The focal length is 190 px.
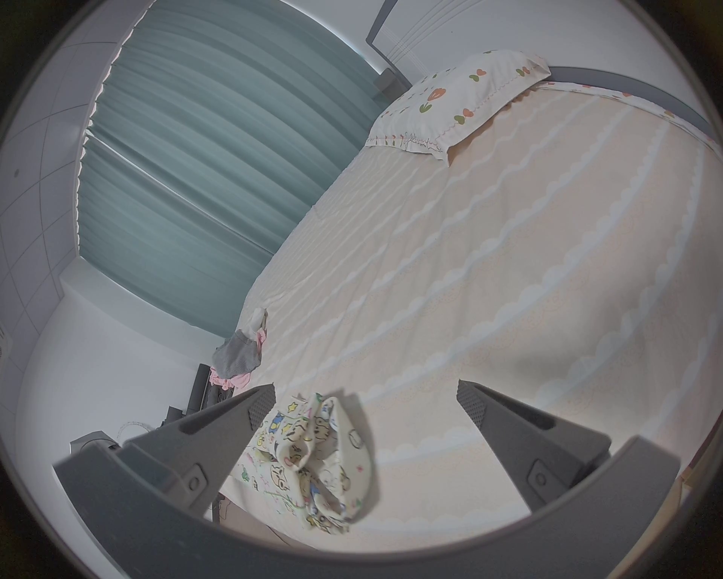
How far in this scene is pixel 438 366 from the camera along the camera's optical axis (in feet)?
0.60

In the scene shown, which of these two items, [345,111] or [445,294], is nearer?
[445,294]

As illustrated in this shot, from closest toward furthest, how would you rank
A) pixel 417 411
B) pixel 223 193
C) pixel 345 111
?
1. pixel 417 411
2. pixel 345 111
3. pixel 223 193

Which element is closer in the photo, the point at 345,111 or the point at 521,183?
the point at 521,183

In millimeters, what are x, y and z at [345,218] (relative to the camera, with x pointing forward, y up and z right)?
(587, 225, -49)

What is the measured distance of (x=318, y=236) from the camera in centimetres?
72.4

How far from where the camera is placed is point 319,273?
0.52 meters

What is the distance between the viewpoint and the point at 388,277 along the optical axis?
0.31 meters

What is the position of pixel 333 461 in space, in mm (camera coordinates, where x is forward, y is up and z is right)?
(161, -177, -28)

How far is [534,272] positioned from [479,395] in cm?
15.1

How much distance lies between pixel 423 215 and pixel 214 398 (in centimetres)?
100.9

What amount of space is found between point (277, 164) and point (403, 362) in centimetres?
156.4

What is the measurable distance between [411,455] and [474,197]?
0.33 m

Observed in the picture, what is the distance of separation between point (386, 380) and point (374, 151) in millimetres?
880

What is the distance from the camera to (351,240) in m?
0.47

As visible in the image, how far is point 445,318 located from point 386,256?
166mm

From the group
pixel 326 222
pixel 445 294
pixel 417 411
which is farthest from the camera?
pixel 326 222

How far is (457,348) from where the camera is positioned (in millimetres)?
178

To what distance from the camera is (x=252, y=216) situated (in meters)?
1.43

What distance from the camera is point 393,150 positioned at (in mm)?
562

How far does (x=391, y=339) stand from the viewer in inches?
9.69

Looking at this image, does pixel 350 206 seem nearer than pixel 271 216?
Yes

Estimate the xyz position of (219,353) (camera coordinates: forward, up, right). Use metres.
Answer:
(0.608, -0.233, -0.528)
